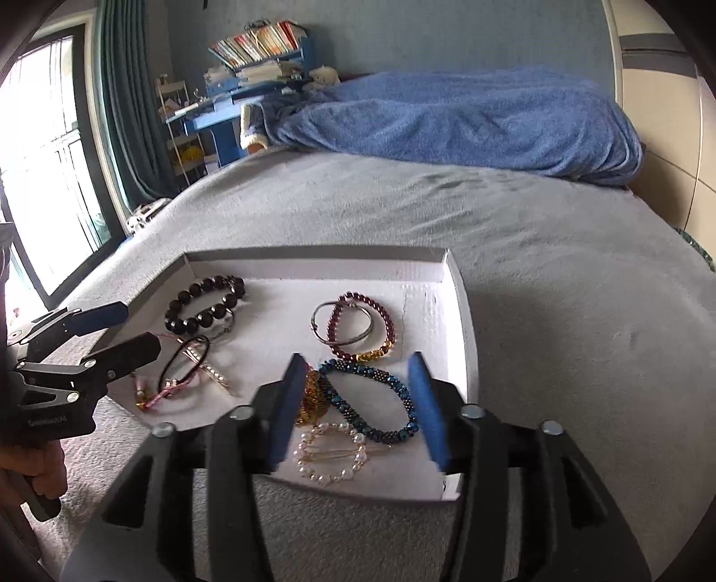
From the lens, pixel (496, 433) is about 6.2 cm away.
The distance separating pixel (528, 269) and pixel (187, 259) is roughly 38.6 cm.
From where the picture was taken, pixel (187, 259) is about 28.3 cm away.
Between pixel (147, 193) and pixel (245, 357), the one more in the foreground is pixel (245, 357).
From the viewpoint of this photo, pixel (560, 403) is 13.4 cm away.
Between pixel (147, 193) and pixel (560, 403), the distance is 212.9 cm.
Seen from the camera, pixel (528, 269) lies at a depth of 25.3 cm.
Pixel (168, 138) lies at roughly 146.1 cm from the camera.
